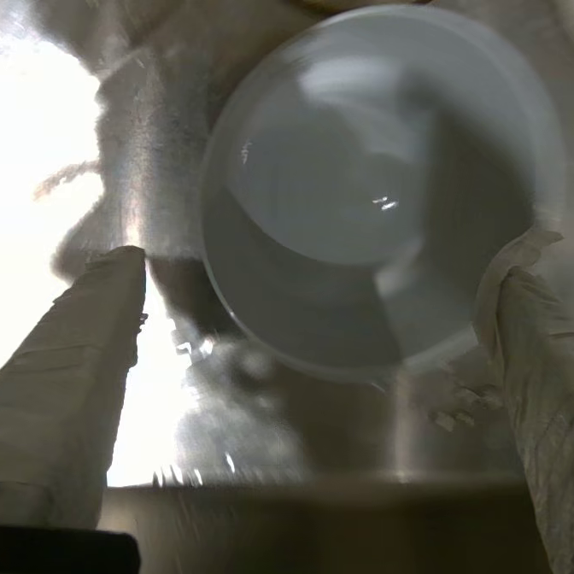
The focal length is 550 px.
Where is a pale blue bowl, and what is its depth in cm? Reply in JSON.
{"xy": [373, 188], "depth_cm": 23.2}
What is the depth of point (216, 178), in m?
0.221
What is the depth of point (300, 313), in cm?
24.2
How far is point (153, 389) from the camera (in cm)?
24.4
